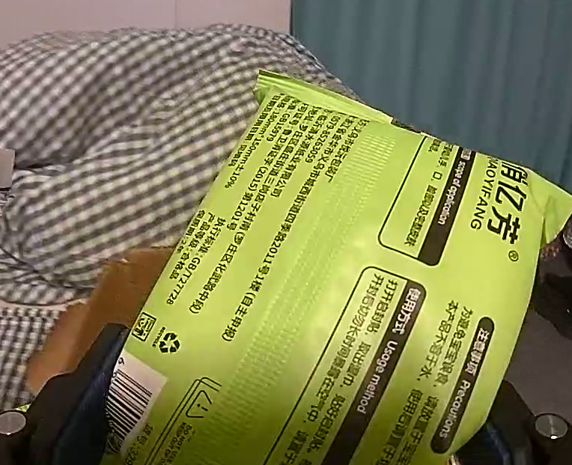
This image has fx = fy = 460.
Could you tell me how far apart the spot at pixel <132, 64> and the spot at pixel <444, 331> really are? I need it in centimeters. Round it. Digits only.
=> 57
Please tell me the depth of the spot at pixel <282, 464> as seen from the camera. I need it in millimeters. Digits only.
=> 78
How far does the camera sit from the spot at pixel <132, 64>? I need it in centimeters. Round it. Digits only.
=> 55
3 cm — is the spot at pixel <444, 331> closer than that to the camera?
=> no
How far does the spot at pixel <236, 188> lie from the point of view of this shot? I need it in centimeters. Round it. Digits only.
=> 11
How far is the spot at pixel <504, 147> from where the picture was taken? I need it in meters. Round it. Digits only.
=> 1.73
